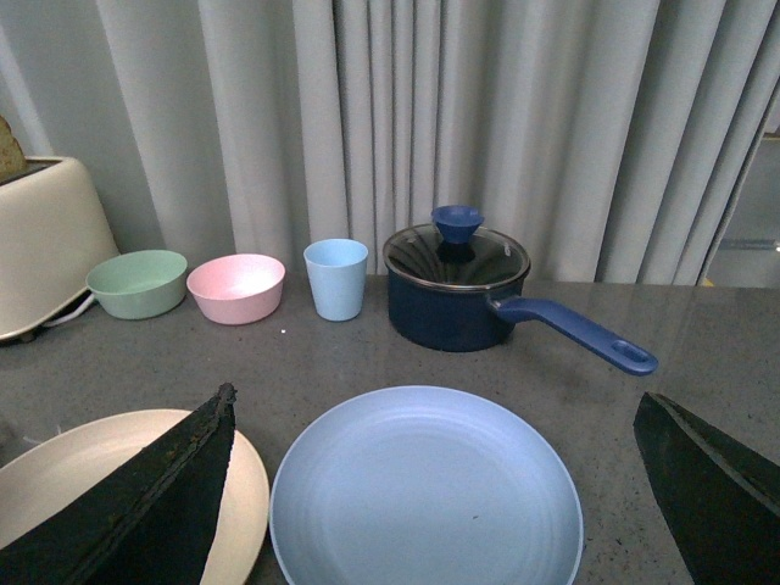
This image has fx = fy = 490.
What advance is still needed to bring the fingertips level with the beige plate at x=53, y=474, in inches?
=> 6.9 in from the fingertips.
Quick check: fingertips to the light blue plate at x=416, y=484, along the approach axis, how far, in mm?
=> About 184 mm along the axis.
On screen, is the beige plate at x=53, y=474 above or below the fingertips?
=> In the shot, the beige plate at x=53, y=474 is below the fingertips.
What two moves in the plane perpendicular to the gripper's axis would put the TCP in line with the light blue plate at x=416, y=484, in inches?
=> Move the gripper 0.5 in right and 9.9 in down.
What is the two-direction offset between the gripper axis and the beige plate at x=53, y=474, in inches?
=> The sideways and vertical offset from the gripper's axis to the beige plate at x=53, y=474 is 10.5 in left and 9.2 in down.
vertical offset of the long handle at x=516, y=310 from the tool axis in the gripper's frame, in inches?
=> For the arm to point straight at the long handle at x=516, y=310, its up/down shift in gripper coordinates is 7.0 in down.
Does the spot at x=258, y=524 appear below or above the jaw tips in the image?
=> In the image, the spot at x=258, y=524 is below the jaw tips.
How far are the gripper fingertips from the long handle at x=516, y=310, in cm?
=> Roughly 39.1 cm.
